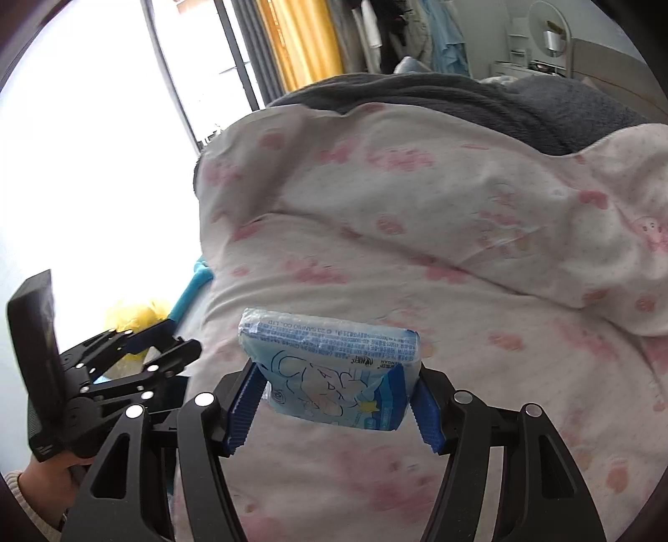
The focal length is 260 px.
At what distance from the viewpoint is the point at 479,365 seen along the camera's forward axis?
151 millimetres

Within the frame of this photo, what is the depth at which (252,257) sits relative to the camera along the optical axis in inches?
11.78

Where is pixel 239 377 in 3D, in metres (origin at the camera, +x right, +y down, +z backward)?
(-0.036, 0.037, -0.089)

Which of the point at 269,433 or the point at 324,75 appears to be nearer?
the point at 269,433

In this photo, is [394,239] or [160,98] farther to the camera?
[160,98]

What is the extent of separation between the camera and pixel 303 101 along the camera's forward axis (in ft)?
0.897

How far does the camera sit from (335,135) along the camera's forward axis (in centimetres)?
28.2

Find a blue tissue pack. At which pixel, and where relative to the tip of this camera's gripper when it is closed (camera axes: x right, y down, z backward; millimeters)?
(338, 375), offset (1, -2, 39)

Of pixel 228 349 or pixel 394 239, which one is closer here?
pixel 228 349

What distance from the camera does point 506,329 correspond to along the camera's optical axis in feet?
0.541

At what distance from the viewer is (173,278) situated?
1.120 meters

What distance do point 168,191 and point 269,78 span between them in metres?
1.041

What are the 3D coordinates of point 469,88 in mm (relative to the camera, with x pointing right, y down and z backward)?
(190, -269, -243)

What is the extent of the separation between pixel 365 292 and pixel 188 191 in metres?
1.991

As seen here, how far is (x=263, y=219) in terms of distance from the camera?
0.349 m

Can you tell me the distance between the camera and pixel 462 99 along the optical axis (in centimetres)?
23.5

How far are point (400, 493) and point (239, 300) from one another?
0.720 ft

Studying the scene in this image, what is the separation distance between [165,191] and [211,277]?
91.3 cm
